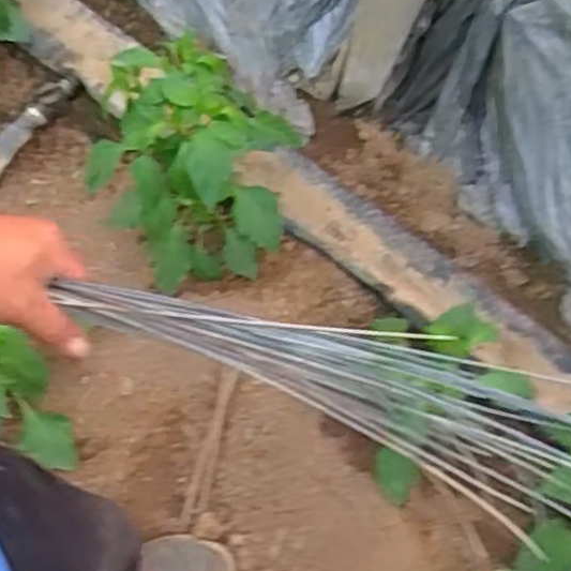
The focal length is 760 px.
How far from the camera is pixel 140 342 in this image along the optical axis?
4.281 feet

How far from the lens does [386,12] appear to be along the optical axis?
1436mm

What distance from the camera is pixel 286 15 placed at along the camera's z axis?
59.69 inches

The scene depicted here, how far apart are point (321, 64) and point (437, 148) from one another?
29.4cm

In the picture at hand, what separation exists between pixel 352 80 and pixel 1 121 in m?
0.71

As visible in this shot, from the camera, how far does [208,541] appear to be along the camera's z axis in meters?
1.22

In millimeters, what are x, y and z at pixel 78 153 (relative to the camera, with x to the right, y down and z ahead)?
(-418, -265, 1577)

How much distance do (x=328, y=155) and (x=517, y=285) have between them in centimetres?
44.6

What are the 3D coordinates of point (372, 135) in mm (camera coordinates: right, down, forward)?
(171, -292, 1511)

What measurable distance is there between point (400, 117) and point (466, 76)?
15.7 centimetres

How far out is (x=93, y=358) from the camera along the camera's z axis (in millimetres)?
1321

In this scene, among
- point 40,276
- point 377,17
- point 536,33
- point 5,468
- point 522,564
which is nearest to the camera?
point 40,276

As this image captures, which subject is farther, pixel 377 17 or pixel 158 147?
pixel 377 17

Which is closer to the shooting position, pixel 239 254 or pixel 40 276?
pixel 40 276

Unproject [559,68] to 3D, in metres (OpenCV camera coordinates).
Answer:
(0.454, -0.358, 1.272)

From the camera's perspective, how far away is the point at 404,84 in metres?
1.47

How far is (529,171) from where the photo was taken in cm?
137.0

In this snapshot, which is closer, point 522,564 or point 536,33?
point 522,564

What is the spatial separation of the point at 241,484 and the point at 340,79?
79.5 centimetres

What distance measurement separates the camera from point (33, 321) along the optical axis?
0.52 m

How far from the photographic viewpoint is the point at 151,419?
130.3 centimetres

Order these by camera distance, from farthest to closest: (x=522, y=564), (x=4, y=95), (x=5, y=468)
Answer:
(x=4, y=95) → (x=522, y=564) → (x=5, y=468)

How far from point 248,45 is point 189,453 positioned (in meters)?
0.82
